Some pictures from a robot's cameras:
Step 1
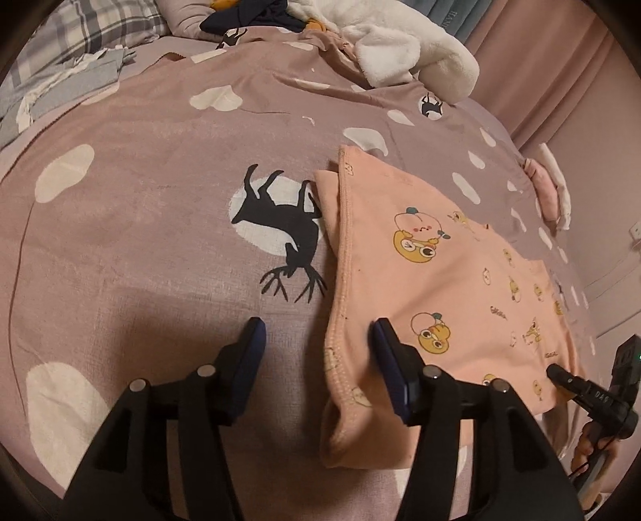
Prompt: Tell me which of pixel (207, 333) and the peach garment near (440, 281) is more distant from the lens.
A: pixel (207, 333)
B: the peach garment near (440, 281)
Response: B

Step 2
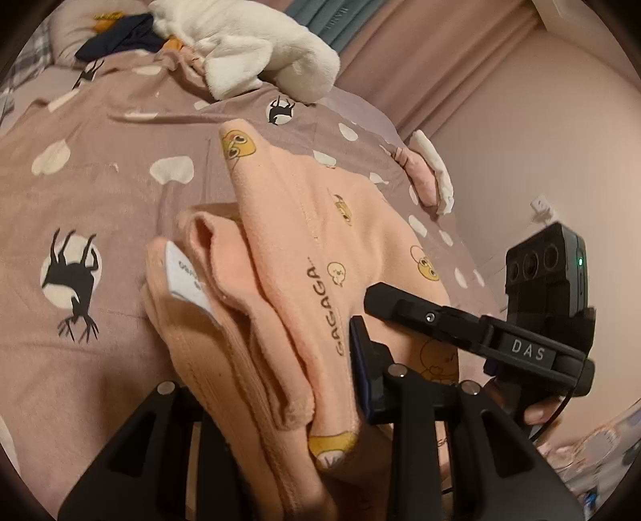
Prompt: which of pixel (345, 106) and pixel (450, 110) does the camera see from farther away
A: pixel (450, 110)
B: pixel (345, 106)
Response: A

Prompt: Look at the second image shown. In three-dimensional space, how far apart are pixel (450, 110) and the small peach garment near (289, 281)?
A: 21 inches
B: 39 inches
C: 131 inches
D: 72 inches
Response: D

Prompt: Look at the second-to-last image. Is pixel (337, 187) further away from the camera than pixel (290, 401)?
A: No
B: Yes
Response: B

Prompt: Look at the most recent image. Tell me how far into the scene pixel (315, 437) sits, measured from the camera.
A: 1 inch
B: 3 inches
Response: B

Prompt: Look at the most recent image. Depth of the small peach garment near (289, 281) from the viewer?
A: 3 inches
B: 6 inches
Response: A

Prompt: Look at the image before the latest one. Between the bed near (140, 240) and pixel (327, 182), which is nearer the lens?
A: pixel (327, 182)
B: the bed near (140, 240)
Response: B

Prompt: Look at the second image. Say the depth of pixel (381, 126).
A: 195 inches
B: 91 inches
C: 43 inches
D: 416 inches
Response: C

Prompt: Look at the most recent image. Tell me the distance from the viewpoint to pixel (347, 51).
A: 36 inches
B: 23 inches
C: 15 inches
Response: A

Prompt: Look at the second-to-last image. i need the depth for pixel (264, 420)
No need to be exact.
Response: 3 inches

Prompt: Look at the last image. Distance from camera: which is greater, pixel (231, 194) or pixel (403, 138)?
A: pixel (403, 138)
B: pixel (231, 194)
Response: A

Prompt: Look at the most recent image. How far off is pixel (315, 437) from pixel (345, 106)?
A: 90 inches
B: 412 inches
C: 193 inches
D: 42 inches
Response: D

